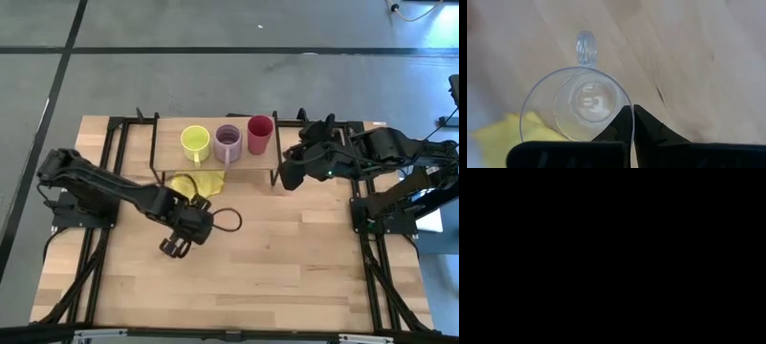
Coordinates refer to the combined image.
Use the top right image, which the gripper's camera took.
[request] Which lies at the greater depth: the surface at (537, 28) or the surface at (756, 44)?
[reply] The surface at (537, 28).
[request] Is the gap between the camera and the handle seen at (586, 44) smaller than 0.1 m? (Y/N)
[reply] N.
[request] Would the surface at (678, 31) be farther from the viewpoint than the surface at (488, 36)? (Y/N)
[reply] N.
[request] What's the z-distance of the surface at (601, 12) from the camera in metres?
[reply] 0.231 m.
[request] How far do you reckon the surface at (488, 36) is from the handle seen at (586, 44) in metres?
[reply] 0.183 m.
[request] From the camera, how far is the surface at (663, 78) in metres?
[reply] 0.225 m.
